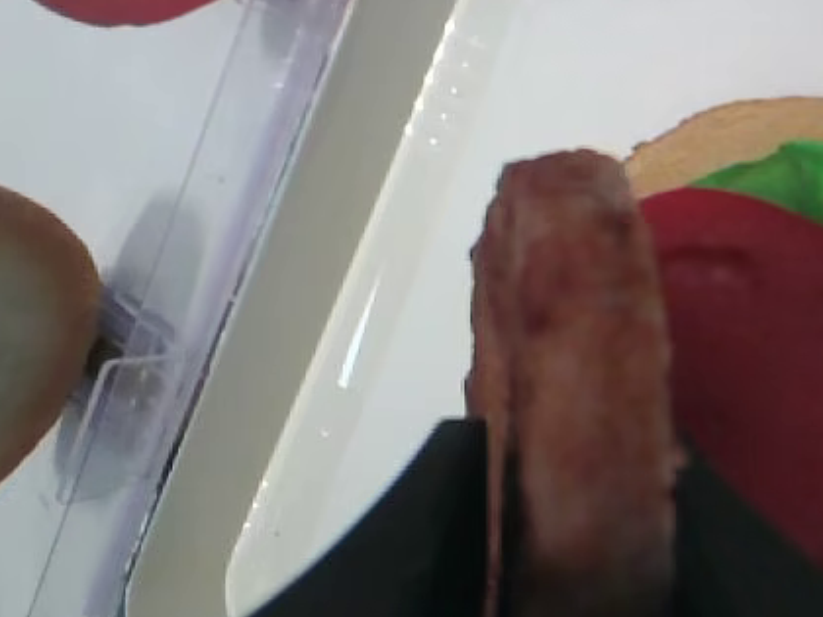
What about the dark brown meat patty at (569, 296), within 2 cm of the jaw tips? No.
